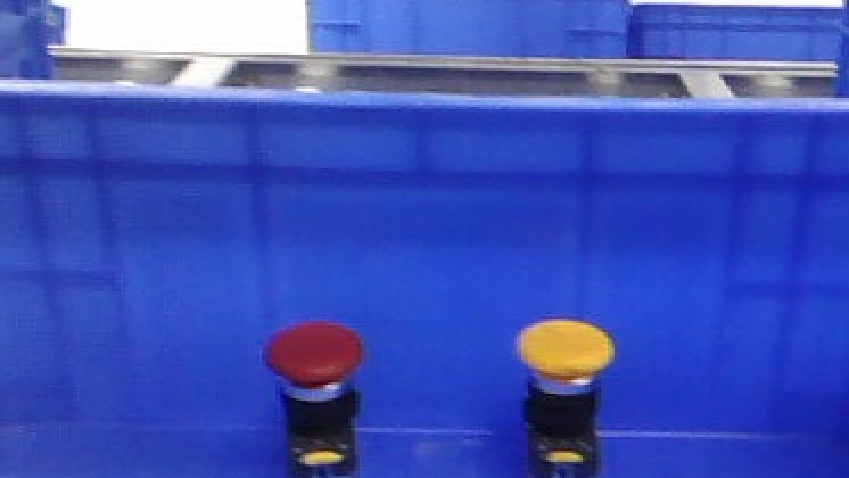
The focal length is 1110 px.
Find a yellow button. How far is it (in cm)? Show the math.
Pixel: (563, 349)
Opposite edges: (517, 350), (613, 350)
Size in pixels = 613 − 517 = 96 px
Actual size ≈ 3.7 cm
Distance from the camera = focal length × actual size ÷ size in pixels = 1110 × 3.7 ÷ 96 = 42.8 cm
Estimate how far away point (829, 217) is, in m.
0.460
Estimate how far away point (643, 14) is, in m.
1.480
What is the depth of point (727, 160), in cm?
44.9
